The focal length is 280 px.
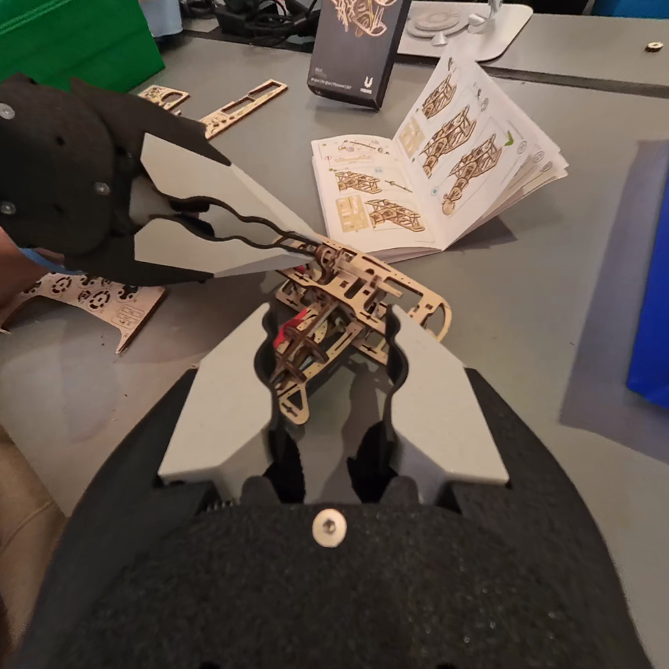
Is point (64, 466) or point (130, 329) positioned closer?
point (64, 466)

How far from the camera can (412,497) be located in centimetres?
5.7

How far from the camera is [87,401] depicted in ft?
0.697

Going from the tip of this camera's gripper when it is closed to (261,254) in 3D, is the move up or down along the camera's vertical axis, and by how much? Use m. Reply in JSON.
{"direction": "up", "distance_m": 0.032}

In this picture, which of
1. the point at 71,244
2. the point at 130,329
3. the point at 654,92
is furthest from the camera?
the point at 654,92

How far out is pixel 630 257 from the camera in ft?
0.674

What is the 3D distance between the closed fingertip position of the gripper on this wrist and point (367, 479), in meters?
0.103

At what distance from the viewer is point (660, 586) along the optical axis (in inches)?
5.05

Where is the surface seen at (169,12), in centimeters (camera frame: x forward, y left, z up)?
(54.2, 31.8, 62.2)

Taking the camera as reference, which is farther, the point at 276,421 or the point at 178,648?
the point at 276,421

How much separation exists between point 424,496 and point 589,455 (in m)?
0.150

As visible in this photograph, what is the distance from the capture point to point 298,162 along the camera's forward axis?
31.2 centimetres

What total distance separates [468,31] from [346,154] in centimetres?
31.8

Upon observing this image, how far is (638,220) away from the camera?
21.9 centimetres

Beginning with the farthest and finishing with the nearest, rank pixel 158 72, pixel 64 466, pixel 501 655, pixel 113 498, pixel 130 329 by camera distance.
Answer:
pixel 158 72 > pixel 130 329 > pixel 64 466 > pixel 113 498 > pixel 501 655

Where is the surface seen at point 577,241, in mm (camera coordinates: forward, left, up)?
(218, -188, 72)

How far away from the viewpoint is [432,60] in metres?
0.376

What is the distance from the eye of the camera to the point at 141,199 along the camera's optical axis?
0.155m

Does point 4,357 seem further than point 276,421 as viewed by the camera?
Yes

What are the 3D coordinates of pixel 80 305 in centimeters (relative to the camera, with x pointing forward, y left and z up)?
(25.3, 22.9, 2.7)

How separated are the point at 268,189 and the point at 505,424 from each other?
1.013 feet

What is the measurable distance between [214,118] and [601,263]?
1.506 feet

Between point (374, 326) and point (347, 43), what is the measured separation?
354 mm

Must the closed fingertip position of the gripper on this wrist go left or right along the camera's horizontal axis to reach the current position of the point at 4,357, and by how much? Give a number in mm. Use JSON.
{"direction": "left", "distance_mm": 283}

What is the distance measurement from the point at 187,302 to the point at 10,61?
0.426 m

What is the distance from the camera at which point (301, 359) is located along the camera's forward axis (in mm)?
171

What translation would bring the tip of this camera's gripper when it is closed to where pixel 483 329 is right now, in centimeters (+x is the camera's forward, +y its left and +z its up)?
(4.4, -10.5, -1.1)
